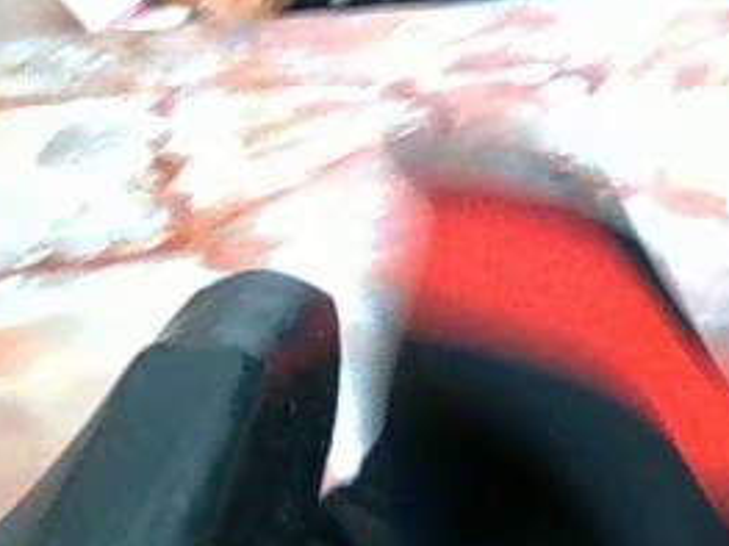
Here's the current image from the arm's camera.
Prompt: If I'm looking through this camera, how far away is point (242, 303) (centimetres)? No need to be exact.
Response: approx. 9 cm

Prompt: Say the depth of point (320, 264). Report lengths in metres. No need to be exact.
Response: approx. 0.45 m

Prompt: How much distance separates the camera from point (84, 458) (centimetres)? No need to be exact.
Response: approx. 7 cm

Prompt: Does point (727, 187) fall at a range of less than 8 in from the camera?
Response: nope

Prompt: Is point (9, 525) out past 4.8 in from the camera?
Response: nope

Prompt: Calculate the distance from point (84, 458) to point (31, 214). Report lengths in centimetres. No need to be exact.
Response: approx. 50 cm

